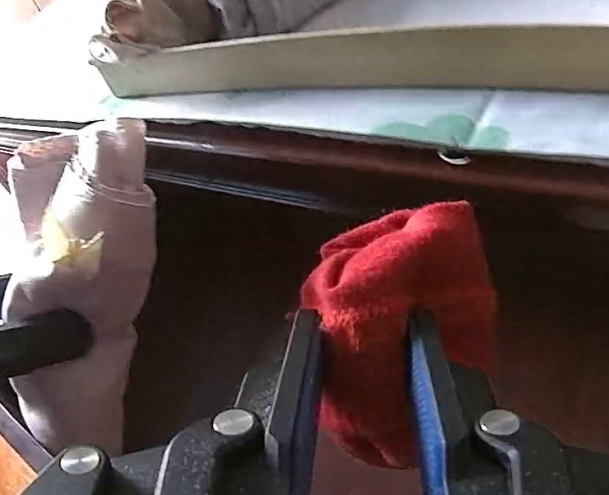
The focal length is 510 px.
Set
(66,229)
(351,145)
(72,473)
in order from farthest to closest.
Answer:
(351,145) > (66,229) > (72,473)

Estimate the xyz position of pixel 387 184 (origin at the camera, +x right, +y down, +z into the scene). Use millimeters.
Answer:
(33, -25, 201)

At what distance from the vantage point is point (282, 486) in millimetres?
75

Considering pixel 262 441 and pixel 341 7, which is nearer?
pixel 262 441

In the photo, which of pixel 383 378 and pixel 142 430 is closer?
pixel 383 378

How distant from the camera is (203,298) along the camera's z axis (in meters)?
0.396

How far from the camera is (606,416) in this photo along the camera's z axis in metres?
0.238

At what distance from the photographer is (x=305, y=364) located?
10.3 cm

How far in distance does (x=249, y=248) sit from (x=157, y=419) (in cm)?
15.2

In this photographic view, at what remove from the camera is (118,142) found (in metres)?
0.156

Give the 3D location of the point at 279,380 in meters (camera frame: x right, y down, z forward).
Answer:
(-0.005, 0.026, 0.098)

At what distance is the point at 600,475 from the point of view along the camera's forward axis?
0.221 feet

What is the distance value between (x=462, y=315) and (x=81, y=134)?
0.146 m

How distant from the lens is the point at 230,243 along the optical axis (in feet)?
1.370

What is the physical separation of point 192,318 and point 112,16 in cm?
22.6

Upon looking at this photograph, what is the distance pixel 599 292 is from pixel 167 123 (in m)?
0.277

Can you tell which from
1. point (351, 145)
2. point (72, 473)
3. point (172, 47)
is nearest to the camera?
point (72, 473)

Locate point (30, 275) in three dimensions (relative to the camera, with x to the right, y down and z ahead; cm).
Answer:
(-9.5, 1.2, 15.8)

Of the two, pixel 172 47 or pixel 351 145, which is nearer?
pixel 351 145

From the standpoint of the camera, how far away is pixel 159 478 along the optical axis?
2.87 inches

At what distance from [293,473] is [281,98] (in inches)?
7.61

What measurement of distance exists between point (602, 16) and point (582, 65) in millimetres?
66

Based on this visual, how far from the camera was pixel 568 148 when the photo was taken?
6.11 inches
